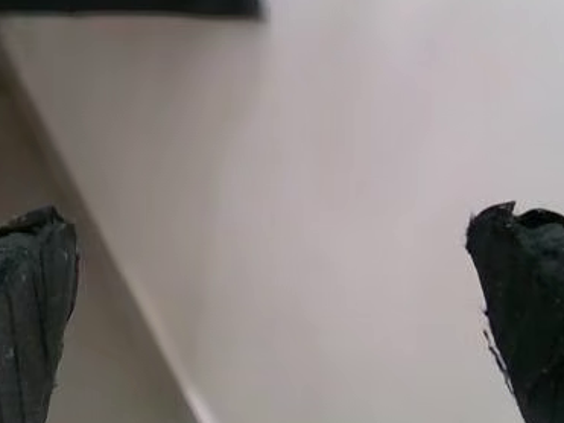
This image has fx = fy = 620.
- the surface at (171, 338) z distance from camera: 36.2 inches
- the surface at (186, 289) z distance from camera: 33.8 inches
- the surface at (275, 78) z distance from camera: 23.9 inches
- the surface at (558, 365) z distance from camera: 3.3 inches
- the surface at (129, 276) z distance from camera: 39.0 inches
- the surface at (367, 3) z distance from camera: 19.7 inches
